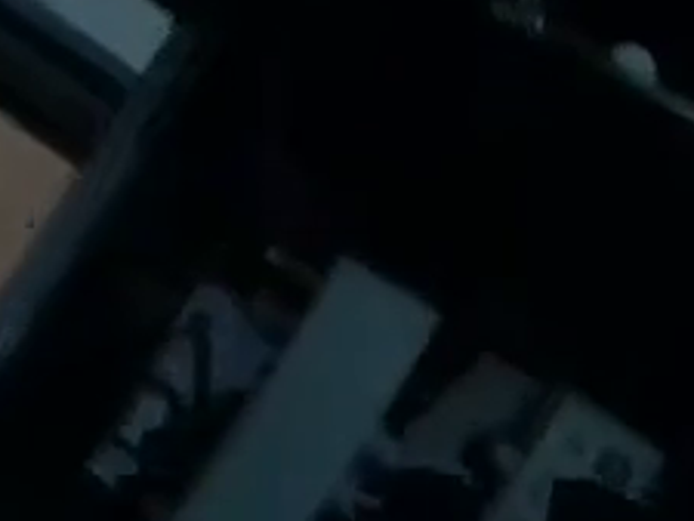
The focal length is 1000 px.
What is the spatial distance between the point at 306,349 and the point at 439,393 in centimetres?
2.0

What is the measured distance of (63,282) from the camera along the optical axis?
115 millimetres

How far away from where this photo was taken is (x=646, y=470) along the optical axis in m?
0.14

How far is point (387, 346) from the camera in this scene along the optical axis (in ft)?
0.48

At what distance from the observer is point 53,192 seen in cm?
23.0

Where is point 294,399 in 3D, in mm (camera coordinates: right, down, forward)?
(-8, 20, 142)

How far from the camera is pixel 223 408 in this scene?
140 millimetres

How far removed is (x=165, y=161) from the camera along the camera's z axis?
12.5 centimetres

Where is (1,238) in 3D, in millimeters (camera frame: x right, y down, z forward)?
(-79, -5, 220)

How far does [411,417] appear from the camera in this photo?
144 mm

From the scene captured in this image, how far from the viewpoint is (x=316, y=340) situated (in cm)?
14.4

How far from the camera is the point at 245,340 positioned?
14.2 cm

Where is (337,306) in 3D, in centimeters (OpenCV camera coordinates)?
(-0.2, 0.7, 14.5)
